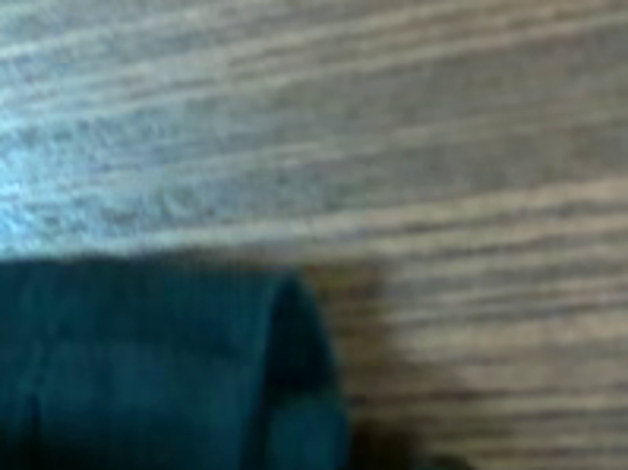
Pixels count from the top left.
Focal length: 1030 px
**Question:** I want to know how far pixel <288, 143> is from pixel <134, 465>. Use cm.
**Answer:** 3.7 centimetres.

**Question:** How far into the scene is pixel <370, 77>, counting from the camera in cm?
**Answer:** 10.6 centimetres.

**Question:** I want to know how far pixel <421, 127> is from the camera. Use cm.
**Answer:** 10.5 centimetres.

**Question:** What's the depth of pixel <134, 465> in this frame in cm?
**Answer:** 10.7 centimetres.

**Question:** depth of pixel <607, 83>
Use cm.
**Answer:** 10.1 centimetres.

